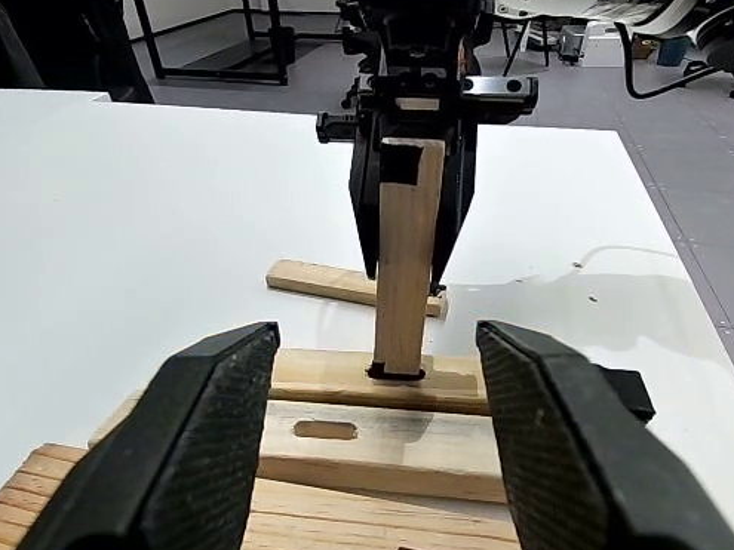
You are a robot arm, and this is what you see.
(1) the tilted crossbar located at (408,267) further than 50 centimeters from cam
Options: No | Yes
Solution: No
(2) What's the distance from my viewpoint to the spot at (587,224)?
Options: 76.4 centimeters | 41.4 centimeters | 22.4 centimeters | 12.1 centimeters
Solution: 41.4 centimeters
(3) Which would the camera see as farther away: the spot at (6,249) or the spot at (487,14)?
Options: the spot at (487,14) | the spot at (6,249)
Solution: the spot at (6,249)
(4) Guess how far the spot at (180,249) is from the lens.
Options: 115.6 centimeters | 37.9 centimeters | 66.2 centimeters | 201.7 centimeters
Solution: 37.9 centimeters
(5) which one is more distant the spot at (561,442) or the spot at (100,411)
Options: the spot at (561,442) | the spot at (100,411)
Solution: the spot at (100,411)
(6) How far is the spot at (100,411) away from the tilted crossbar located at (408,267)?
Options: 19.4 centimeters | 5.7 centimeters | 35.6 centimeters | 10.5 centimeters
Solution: 19.4 centimeters
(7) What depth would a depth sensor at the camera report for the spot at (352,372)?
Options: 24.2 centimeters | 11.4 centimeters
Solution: 24.2 centimeters
